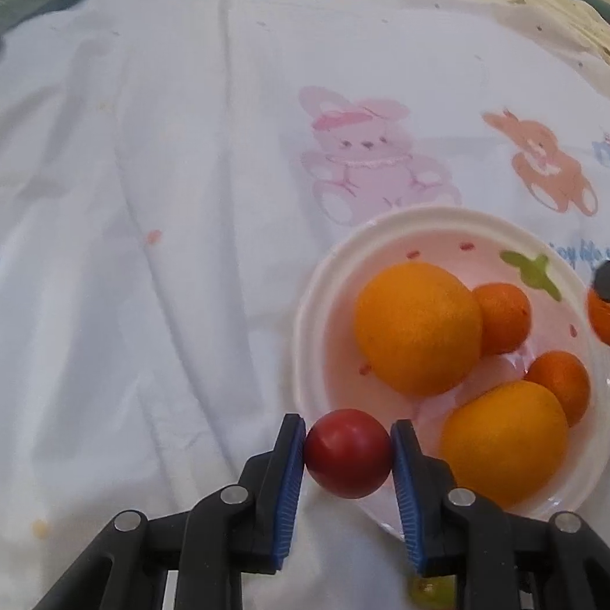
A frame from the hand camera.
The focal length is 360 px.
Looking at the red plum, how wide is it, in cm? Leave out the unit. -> 2.9
